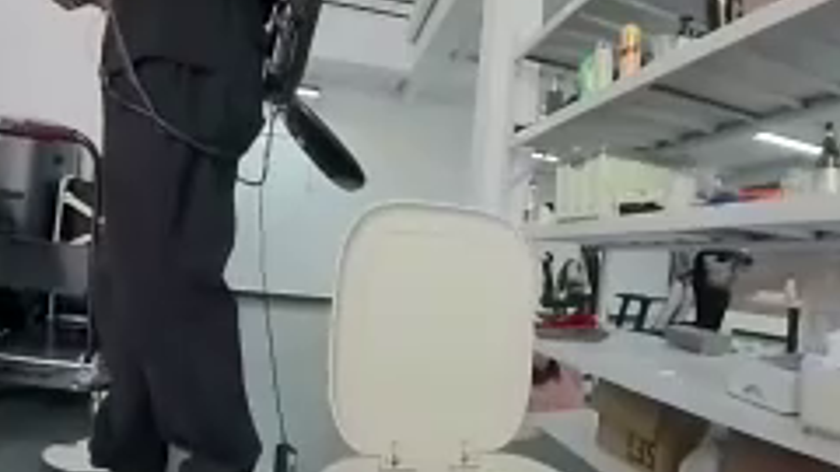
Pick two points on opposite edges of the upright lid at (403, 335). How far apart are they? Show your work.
True span ≈ 18.4 cm
Edge pixels: (330, 335), (533, 335)
Span in pixels = 533 - 330 = 203 px
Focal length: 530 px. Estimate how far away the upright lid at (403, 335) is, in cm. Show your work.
Distance = focal length × true span / span in pixels = 530 × 18.4 / 203 = 48.0 cm
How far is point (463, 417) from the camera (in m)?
0.457
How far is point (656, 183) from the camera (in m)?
1.536
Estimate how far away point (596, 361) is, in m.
1.456
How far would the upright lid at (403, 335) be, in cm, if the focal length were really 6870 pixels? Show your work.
Distance = focal length × true span / span in pixels = 6870 × 18.4 / 203 = 622.7 cm
